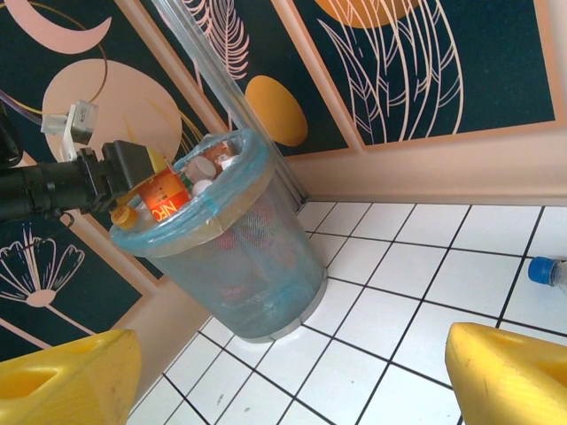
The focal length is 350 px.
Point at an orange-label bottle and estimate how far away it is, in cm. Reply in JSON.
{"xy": [164, 194], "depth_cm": 45.8}
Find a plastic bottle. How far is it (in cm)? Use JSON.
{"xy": [544, 270], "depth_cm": 38.6}
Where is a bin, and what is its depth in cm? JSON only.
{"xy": [235, 247], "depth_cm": 47.8}
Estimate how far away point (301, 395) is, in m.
0.477
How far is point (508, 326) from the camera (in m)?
0.401
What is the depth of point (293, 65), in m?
0.656
